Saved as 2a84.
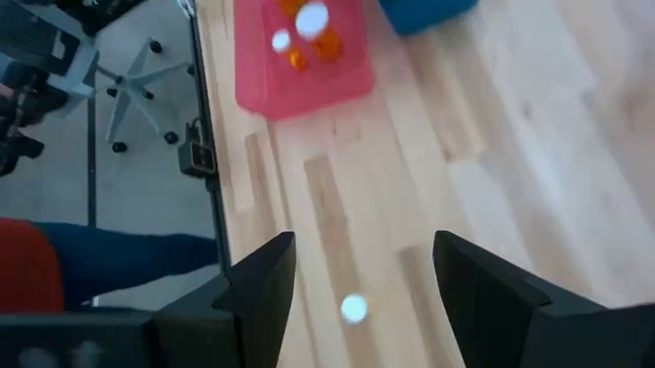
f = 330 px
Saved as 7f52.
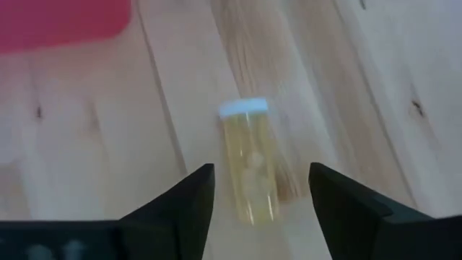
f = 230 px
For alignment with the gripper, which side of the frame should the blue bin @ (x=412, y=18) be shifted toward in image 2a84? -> left
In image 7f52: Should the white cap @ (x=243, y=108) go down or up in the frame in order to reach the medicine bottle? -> down
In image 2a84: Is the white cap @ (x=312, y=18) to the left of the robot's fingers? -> yes
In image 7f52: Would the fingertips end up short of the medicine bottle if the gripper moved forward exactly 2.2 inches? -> no
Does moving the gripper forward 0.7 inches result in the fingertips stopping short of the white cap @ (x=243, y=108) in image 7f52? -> yes
